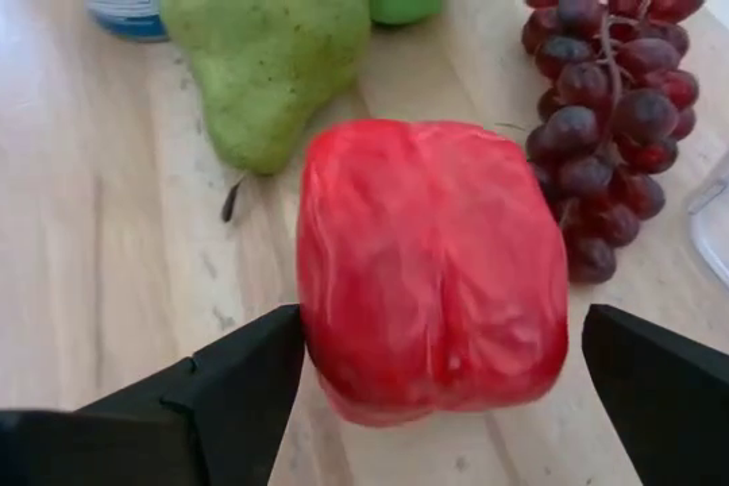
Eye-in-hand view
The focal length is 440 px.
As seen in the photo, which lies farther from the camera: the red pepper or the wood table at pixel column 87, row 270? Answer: The wood table.
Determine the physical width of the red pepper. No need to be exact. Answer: Around 6 cm.
